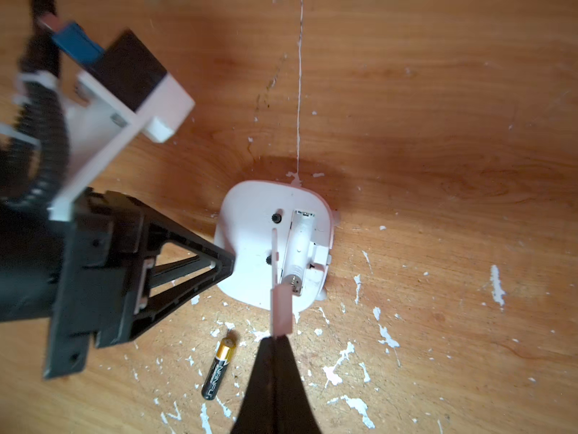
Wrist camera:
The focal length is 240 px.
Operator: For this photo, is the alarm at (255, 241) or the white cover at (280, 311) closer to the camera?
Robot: That's the white cover.
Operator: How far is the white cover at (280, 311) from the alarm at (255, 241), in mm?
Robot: approx 99 mm
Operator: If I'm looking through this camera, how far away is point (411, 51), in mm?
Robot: Its depth is about 215 mm.
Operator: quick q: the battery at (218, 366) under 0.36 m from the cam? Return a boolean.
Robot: true
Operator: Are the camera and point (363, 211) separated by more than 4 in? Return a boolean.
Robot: true
